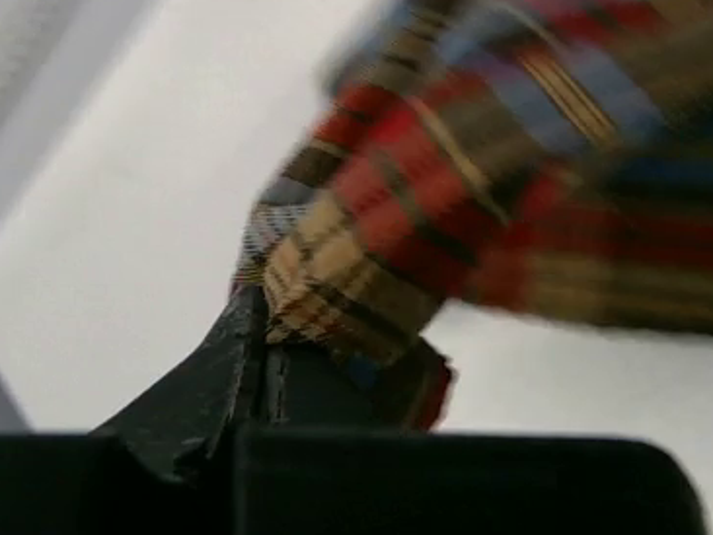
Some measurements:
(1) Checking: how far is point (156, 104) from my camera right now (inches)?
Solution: 12.8 inches
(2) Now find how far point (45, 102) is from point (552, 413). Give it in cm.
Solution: 26.8 centimeters
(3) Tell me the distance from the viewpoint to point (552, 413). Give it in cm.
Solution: 27.1 centimeters
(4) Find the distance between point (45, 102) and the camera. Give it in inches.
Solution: 14.1 inches
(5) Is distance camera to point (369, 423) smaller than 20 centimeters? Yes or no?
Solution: yes
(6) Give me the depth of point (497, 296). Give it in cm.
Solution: 26.9 centimeters
